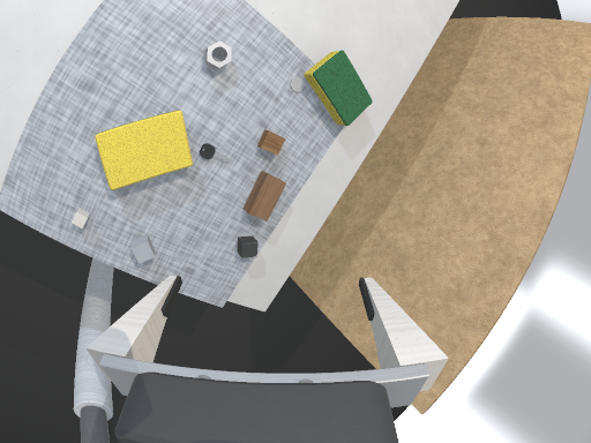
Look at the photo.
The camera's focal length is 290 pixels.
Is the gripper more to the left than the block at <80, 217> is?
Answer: nope
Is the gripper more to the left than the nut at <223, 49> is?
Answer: nope
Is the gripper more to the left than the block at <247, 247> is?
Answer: nope
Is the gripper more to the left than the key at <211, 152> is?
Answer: nope
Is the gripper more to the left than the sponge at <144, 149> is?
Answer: nope
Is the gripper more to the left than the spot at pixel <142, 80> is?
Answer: nope
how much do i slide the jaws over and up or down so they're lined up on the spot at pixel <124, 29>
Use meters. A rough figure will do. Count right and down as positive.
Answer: -0.20, -0.19
